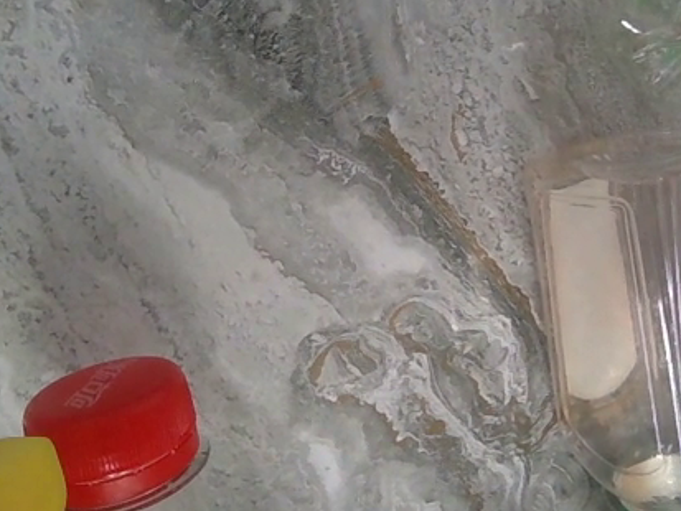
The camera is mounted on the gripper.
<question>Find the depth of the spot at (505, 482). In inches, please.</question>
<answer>The camera is 8.3 inches from the spot at (505, 482).</answer>
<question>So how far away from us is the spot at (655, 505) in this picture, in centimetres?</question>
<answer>Estimated at 18.6 centimetres.</answer>
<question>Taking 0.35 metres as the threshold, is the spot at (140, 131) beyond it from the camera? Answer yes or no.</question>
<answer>No.</answer>
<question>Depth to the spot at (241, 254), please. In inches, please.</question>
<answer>About 6.5 inches.</answer>
